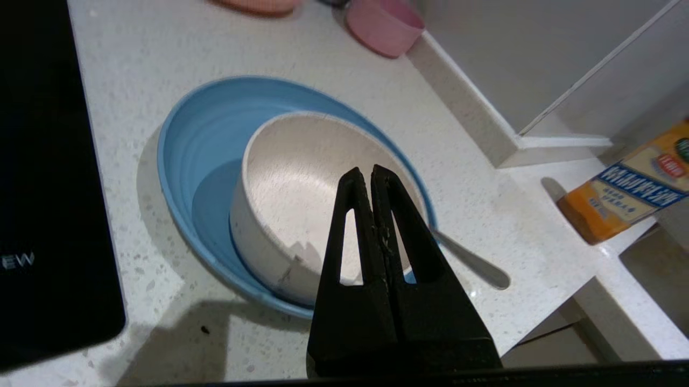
Which would the camera see as farther away: the point at (120, 352) or the point at (553, 248)?
The point at (553, 248).
Along the viewing direction, how far away is the point at (323, 181) (m)?
0.247 metres.
What's the depth to the point at (548, 79) (m)?
0.415 metres.
Is the point at (205, 76) nearer the camera than the point at (394, 41), or is it the reverse?
The point at (205, 76).
Camera distance of the point at (255, 250) (m)?
0.169 metres.
How far do you reckon the point at (120, 352) is from the point at (548, 79) (m)?
0.485 metres.
